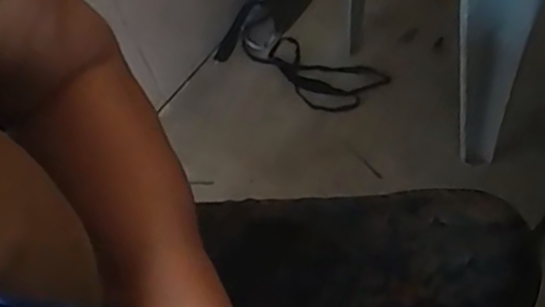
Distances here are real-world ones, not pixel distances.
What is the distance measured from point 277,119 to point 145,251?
3.017ft

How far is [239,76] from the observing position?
1297 mm

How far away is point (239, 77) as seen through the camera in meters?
1.30

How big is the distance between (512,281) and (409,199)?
8.6 cm

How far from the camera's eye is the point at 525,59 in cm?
108.0

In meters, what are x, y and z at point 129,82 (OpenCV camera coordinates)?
(-0.077, -0.039, 0.347)

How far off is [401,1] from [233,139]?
22.29 inches

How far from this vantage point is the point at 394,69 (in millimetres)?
1219

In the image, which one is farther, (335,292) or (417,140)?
(417,140)

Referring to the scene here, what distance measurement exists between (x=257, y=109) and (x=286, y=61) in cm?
13.3

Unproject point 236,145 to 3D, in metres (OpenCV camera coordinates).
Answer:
(-0.067, -0.017, 1.178)

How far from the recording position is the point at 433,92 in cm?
114.7

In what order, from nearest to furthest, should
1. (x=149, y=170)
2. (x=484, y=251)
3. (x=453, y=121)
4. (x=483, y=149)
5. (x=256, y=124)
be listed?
(x=149, y=170), (x=484, y=251), (x=483, y=149), (x=453, y=121), (x=256, y=124)

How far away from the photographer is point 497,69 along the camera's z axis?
2.882 ft

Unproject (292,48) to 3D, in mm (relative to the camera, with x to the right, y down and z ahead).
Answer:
(42, -224, 1302)

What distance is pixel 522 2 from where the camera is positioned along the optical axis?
2.575 feet

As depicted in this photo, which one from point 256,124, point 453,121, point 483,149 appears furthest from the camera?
point 256,124

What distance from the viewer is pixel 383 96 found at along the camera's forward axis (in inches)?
46.72

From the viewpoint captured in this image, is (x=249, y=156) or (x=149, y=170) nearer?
(x=149, y=170)

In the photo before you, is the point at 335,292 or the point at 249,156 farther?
the point at 249,156

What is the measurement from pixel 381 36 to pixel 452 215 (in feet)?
3.06

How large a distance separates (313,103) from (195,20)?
304 mm

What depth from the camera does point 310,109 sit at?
1.22m
